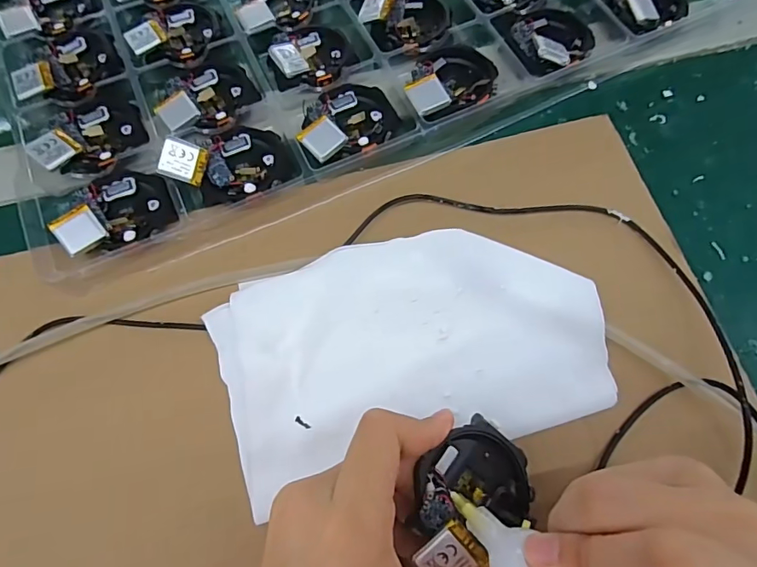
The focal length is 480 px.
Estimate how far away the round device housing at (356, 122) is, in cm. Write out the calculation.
Endpoints: (298, 141), (390, 102)
Physical size: about 5.9 cm
Size in pixels = sqrt((390 - 298)^2 + (141 - 102)^2) = 100 px
Distance = focal length * physical size / size in pixels = 480 * 5.9 / 100 = 28.3 cm
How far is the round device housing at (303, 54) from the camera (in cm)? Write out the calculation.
Endpoints: (267, 58), (349, 58)
Physical size: about 5.1 cm
Size in pixels = 349 - 267 = 82 px
Distance = focal length * physical size / size in pixels = 480 * 5.1 / 82 = 29.9 cm
